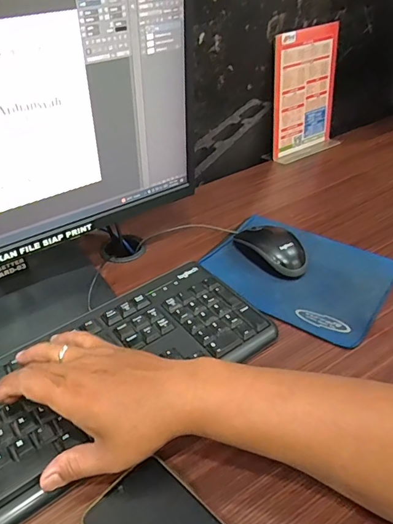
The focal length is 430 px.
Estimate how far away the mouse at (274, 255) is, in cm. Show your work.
Opposite edges: (237, 232), (305, 271)
Real size ≈ 10.2 cm
Size in the image = √((305 − 237)² + (271 − 232)²) = 78 px
Depth = focal length × real size / size in the image = 430 × 10.2 / 78 = 56.2 cm
